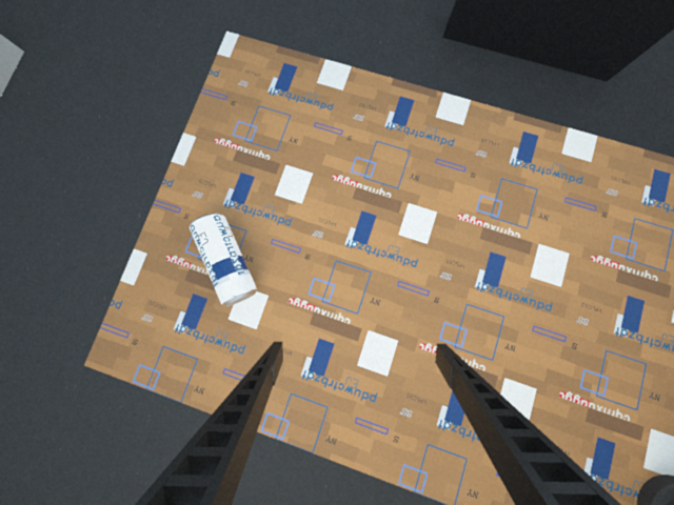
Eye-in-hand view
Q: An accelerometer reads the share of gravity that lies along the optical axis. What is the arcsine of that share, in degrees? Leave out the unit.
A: 83
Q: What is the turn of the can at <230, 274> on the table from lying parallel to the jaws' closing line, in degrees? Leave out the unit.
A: 63
